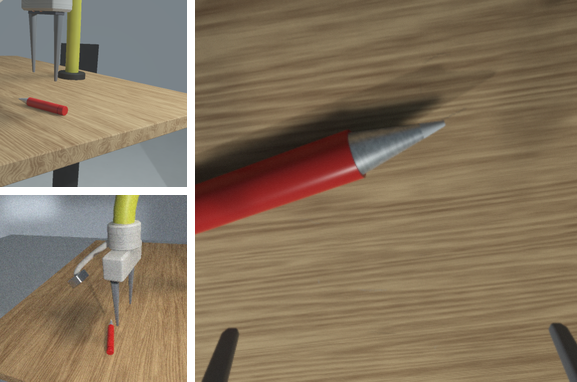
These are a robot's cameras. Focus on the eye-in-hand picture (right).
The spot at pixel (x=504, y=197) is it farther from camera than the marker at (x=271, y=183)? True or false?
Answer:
true
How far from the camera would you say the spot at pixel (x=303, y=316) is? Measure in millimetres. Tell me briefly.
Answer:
Maybe 220 millimeters.
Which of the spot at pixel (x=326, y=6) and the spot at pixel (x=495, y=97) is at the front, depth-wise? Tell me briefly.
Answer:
Going with the spot at pixel (x=326, y=6).
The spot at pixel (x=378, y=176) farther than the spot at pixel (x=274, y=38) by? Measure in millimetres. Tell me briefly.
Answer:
By about 37 millimeters.
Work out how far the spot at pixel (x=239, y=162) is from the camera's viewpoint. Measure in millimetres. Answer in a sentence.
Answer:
It's 156 millimeters away.
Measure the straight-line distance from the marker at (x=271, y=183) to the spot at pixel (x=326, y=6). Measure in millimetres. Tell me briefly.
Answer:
Looks like 60 millimeters.
